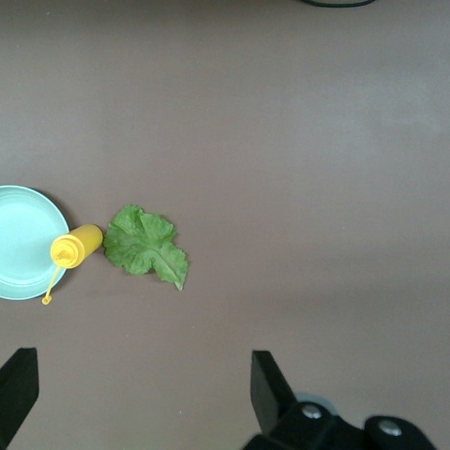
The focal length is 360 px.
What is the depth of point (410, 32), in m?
0.577
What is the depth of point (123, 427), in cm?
68.7
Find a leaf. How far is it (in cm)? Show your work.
Location: (137, 243)
Edges: (107, 231), (185, 257)
Size in the image = √((185 - 107)² + (257 - 231)²) = 82 px
True size ≈ 14.3 cm
Distance from the camera = focal length · true size / size in the image = 360 · 14.3 / 82 = 62.8 cm
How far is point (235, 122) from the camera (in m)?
0.602
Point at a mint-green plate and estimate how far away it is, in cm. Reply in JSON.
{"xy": [7, 227], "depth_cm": 63.1}
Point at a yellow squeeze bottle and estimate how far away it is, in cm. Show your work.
Location: (70, 248)
Edges: (50, 247), (73, 267)
Size in the image = √((73 - 50)² + (267 - 247)²) = 30 px
True size ≈ 4.0 cm
Distance from the camera = focal length · true size / size in the image = 360 · 4.0 / 30 = 48.0 cm
